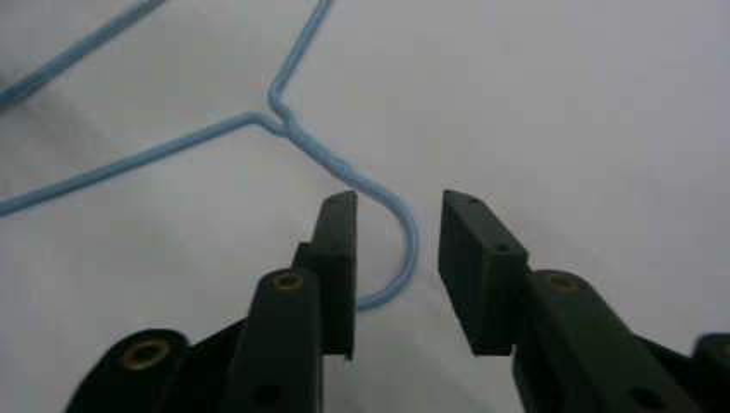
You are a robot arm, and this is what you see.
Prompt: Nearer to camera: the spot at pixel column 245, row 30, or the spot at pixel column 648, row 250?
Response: The spot at pixel column 648, row 250.

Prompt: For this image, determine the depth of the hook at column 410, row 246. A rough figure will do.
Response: 14 centimetres.

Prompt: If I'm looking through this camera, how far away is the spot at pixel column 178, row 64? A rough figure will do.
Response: 18 centimetres.

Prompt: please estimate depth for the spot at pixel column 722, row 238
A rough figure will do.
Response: 14 centimetres.

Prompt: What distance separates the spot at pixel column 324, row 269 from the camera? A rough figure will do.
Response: 8 centimetres.

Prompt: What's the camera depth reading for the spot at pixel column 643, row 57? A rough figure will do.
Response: 17 centimetres.

